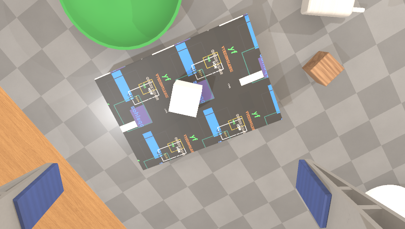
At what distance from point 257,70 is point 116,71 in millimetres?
149

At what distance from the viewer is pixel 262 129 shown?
12.59 inches

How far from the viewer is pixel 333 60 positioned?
267mm

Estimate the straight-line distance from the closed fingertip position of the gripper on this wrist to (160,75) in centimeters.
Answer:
17.9

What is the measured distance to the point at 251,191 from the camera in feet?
1.142

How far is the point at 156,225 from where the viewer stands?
36.8cm

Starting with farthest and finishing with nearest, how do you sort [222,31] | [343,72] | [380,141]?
[380,141] > [343,72] > [222,31]

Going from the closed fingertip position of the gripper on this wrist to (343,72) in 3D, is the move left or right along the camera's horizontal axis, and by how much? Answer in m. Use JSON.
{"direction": "right", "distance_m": 0.177}

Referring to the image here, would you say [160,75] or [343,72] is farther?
[343,72]

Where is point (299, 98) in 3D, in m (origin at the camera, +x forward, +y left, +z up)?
(0.307, -0.119, 0.019)

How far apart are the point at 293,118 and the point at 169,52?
0.566 ft

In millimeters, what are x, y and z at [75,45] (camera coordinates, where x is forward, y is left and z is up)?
(292, 148, 81)

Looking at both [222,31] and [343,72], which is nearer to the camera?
[222,31]

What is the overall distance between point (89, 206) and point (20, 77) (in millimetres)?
1330

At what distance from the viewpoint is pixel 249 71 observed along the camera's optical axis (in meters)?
0.265

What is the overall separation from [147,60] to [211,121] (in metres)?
0.096

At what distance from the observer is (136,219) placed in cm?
36.5

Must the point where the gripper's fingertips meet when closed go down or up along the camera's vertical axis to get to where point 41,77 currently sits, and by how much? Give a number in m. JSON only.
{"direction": "up", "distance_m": 0.071}

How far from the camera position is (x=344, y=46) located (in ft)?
0.944

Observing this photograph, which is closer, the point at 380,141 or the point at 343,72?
the point at 343,72

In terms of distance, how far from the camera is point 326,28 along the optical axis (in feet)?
0.926

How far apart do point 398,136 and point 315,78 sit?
0.145 meters

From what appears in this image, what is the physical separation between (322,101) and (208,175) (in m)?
0.175

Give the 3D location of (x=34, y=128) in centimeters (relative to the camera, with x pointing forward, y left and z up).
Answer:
(129.1, 86.6, -7.0)

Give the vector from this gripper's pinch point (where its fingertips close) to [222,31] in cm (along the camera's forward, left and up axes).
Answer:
(14.8, -3.0, 10.9)

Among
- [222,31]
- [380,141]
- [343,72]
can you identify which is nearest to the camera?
[222,31]

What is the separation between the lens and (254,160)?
0.334m
